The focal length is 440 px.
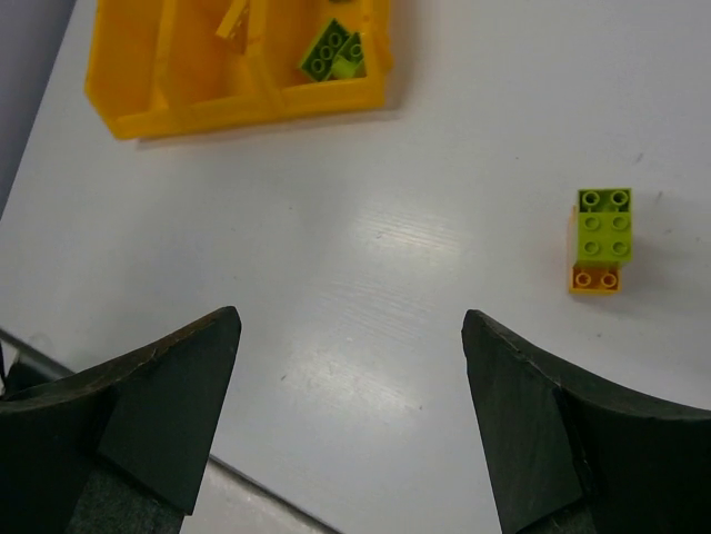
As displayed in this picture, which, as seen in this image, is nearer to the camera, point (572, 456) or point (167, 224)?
point (572, 456)

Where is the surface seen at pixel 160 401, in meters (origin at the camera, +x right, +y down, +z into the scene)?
(-0.045, 0.030, 0.095)

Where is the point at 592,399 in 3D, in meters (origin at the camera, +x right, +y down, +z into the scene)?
(0.039, 0.023, 0.074)

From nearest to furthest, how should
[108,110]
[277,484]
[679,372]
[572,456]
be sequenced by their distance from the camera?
[572,456]
[679,372]
[277,484]
[108,110]

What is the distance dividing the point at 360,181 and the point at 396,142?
0.053 metres

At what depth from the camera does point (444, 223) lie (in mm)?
409

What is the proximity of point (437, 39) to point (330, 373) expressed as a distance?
35.1 centimetres

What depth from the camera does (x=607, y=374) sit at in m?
0.345

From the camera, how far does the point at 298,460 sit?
43.1 centimetres

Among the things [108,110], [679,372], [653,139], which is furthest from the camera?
[108,110]

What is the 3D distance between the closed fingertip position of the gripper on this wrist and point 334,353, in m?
0.292

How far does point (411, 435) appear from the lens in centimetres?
39.4

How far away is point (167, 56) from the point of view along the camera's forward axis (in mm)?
464

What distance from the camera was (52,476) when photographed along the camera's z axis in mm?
63

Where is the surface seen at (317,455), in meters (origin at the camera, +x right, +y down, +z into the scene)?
(-0.046, 0.186, 0.424)

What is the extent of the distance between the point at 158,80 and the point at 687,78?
0.503m

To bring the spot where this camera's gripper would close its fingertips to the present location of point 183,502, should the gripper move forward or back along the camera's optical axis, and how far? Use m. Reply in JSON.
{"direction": "back", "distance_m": 0.042}

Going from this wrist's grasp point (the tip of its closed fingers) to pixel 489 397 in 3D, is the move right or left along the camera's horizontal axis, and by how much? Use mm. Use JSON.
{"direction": "right", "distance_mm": 39}

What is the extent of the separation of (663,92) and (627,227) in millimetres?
169

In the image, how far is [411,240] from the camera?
1.374 feet

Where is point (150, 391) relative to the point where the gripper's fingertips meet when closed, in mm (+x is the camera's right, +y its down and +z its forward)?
(-40, 8, -58)

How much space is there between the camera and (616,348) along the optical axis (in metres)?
0.345

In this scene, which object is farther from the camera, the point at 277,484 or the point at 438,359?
the point at 277,484

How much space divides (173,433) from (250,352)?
0.378 meters

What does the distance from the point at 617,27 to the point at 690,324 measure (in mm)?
259

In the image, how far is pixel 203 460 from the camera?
12.1 cm
